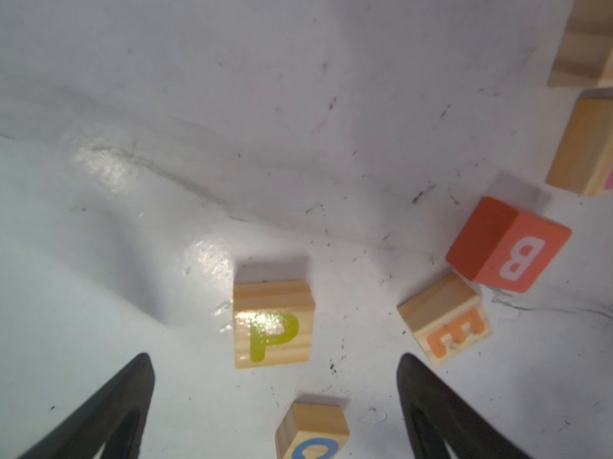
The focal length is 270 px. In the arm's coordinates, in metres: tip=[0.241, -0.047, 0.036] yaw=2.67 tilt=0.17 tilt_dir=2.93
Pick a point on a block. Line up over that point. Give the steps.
Block: pixel (508, 243)
Where the gripper would land: (275, 347)
Error right in the image ≈ 0.086 m
Error up in the image ≈ 0.037 m
Image right, in the arm's axes = (cos(yaw), sin(yaw)) = (cos(2.67), sin(2.67)) = (-0.891, 0.454)
Image up, in the arm's axes = (-sin(yaw), cos(yaw)) = (-0.454, -0.891)
Move = error right · image right + error up · image up = 0.086 · (-0.891, 0.454) + 0.037 · (-0.454, -0.891) = (-0.093, 0.006) m
New position = tip + move = (0.241, -0.047) + (-0.093, 0.006) = (0.148, -0.041) m
Length of the move = √((-0.093)² + 0.006²) = 0.093 m
Lined up before the move (within 0.02 m)? 0.093 ≥ 0.02, so no
